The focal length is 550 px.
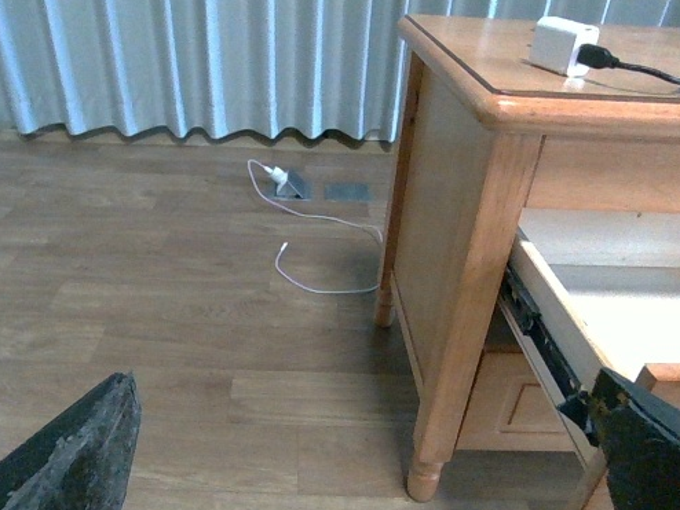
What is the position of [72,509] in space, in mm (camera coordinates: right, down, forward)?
(-38, 36, 73)

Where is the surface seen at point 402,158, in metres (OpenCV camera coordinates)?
(0.086, -0.134, 0.784)

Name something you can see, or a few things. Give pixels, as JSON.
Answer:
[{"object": "white cord", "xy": [337, 292]}]

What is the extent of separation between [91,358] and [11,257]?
39.9 cm

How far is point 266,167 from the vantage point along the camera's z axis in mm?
1497

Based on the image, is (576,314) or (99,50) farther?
(99,50)

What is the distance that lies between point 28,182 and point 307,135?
821mm

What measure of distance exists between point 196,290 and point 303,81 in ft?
2.854

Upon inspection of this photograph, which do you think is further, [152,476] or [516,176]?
[152,476]

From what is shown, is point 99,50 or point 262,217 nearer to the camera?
point 262,217

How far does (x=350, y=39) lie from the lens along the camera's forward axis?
1603 mm

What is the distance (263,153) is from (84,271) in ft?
2.514

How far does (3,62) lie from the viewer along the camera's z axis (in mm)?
1533

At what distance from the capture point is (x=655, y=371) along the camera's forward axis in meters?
0.286

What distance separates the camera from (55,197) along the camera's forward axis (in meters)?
1.350

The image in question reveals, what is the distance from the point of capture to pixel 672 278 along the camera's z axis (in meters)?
0.591

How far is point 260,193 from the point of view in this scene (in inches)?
57.08

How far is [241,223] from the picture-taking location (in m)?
1.298
